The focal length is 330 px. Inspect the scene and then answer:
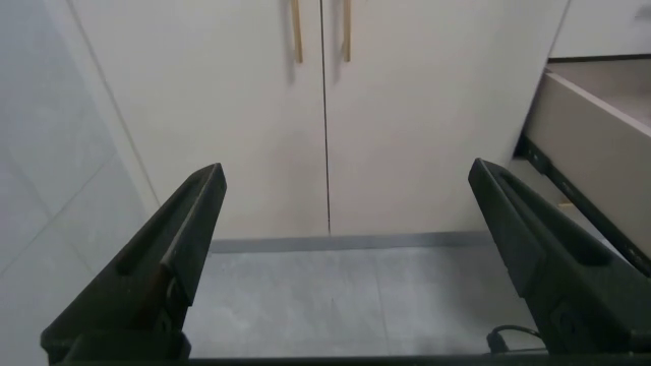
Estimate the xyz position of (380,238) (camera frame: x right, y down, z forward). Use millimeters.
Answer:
(174, 155, 996)

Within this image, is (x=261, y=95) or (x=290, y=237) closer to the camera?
(x=261, y=95)

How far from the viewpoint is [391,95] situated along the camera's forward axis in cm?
63.7

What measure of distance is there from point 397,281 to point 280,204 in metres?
0.393

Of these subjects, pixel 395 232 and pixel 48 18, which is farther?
pixel 395 232

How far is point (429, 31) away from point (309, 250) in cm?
68.6

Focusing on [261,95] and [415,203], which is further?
[415,203]

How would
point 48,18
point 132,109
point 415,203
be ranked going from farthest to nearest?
point 415,203
point 132,109
point 48,18

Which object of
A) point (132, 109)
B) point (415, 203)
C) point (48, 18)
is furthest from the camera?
point (415, 203)

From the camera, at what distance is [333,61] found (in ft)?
1.946

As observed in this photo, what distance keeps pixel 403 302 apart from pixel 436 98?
0.527m

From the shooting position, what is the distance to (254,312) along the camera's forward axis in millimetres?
867

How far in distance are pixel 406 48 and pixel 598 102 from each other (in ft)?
1.047

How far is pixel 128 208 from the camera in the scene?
744mm

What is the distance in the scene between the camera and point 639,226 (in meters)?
0.462

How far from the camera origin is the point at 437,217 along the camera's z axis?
85.6 cm

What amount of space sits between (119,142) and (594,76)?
96.1cm

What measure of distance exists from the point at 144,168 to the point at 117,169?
54 mm

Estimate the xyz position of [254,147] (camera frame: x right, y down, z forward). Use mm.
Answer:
(-146, -83, 709)

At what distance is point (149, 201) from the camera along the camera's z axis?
802mm

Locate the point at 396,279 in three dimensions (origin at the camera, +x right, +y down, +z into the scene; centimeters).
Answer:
(20.4, 25.7, 92.1)

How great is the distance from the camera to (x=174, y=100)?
25.03 inches

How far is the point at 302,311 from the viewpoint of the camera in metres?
0.861
